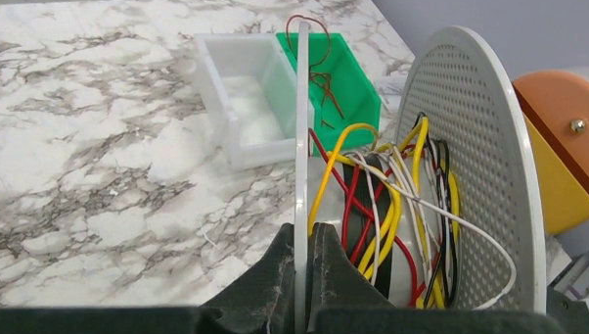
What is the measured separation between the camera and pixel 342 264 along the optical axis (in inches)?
3.99

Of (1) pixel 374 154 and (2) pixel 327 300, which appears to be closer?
(2) pixel 327 300

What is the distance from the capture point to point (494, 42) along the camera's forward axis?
2.573ft

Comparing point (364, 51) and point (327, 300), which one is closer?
point (327, 300)

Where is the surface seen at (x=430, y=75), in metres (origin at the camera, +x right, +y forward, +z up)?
(0.062, 0.190, 0.041)

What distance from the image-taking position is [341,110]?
698 mm

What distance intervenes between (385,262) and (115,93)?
1.669 ft

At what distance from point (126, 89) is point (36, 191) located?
0.176 m

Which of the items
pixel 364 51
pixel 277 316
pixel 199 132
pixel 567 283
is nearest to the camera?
pixel 277 316

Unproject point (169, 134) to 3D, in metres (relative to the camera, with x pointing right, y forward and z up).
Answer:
(-0.160, 0.565, 0.041)

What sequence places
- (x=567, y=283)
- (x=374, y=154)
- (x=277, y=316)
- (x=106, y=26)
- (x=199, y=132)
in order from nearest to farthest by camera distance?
(x=277, y=316), (x=374, y=154), (x=199, y=132), (x=106, y=26), (x=567, y=283)

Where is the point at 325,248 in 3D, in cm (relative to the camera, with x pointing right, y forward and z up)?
(0.9, 11.5, -2.2)

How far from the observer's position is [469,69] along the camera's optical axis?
152 mm

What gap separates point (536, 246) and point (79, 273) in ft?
1.459

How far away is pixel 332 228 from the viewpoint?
0.443ft

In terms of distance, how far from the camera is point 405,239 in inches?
6.17

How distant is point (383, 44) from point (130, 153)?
548 mm

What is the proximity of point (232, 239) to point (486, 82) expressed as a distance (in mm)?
421

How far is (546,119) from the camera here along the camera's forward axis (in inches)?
23.02

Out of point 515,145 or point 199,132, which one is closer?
point 515,145

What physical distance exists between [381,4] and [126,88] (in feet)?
2.097

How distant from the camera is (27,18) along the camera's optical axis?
1.920 feet

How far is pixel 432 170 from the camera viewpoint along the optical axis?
168 mm
